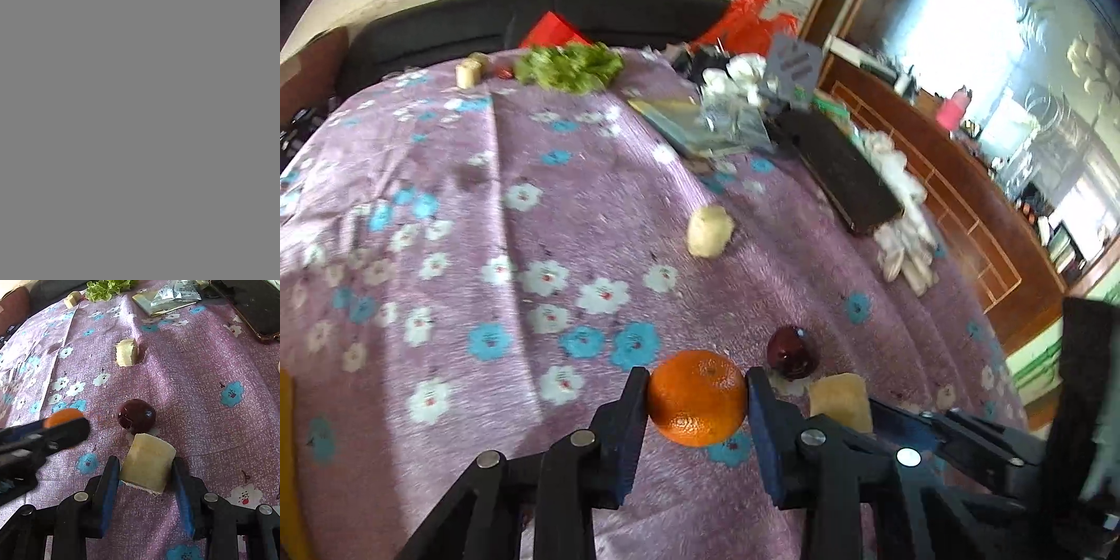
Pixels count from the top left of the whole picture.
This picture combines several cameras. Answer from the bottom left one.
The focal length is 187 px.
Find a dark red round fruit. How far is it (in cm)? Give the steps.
Pixel: (137, 415)
Endpoints: (121, 405), (152, 426)
Apparent size = sqrt((152 - 121)**2 + (426 - 405)**2) = 37 px
True size ~ 2.9 cm
Distance from the camera = focal length * true size / apparent size = 187 * 2.9 / 37 = 14.7 cm
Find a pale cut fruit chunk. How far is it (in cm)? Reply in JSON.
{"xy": [148, 466], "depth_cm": 10.0}
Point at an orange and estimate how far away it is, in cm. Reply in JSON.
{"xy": [63, 414], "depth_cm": 12.6}
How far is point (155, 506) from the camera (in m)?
0.112
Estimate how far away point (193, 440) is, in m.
0.129
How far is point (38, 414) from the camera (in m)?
0.200
